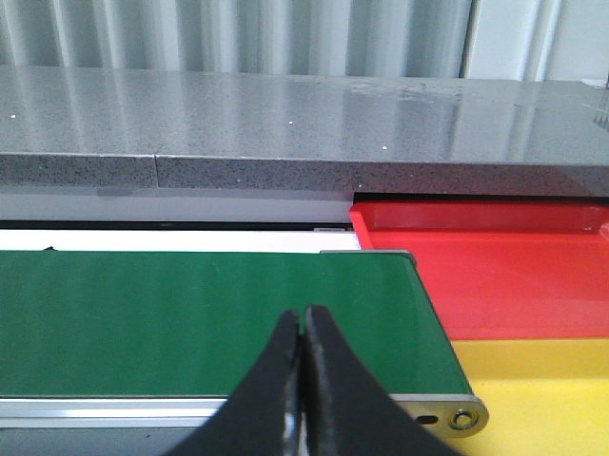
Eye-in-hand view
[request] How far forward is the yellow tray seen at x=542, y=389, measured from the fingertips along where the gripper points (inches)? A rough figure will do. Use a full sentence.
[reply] Moving straight along its axis, the tool tip reaches the level of the yellow tray seen at x=542, y=389 after 7 inches.
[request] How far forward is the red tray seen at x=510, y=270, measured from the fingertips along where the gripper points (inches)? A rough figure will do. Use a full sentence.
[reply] Moving straight along its axis, the tool tip reaches the level of the red tray seen at x=510, y=270 after 13 inches.
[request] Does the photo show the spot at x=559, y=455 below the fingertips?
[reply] Yes.
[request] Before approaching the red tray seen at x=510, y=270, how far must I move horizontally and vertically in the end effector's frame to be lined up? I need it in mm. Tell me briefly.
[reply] Shift 210 millimetres right and 152 millimetres down.
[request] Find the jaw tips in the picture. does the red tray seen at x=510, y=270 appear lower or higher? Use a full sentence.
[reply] The red tray seen at x=510, y=270 is higher in the picture.
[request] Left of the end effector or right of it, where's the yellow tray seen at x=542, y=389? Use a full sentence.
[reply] The lateral correction needed for the yellow tray seen at x=542, y=389 is to the right.
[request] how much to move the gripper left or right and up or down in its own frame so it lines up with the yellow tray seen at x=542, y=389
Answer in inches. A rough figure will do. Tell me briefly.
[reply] The gripper should go 7 inches right and 7 inches down.
